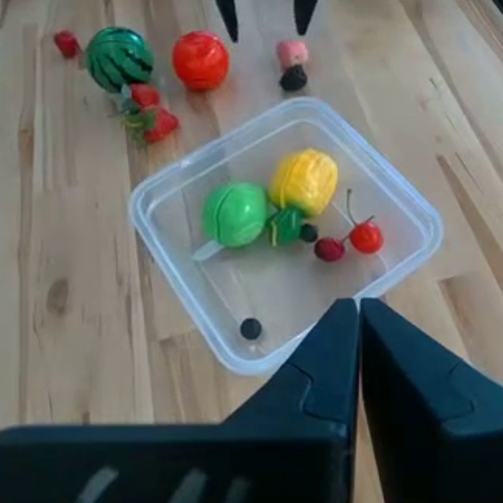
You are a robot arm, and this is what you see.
> Is the green fruit at pixel (234, 211) wider than a width of 9 cm? (Y/N)
N
> At a 8 cm opening, is the red tomato-like ball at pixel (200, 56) too wide for the gripper fingers? (Y/N)
N
> Work out the camera-relative left/right, up/down and forward/back move that takes the green fruit at pixel (234, 211) to the spot where the red tomato-like ball at pixel (200, 56) is.
left: 4.7 cm, up: 15.1 cm, forward: 9.6 cm
> Relative to the photo, should the red tomato-like ball be pushed down or up so it arrives at the small dark berry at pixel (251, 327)?
down
